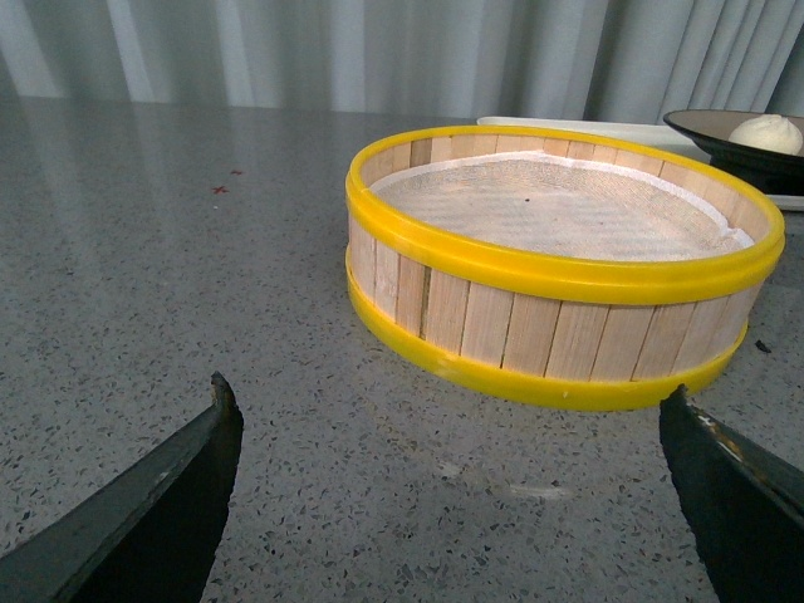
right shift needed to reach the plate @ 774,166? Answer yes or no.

yes

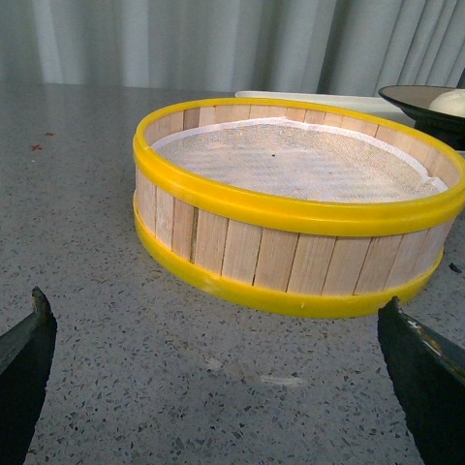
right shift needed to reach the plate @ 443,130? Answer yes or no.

yes

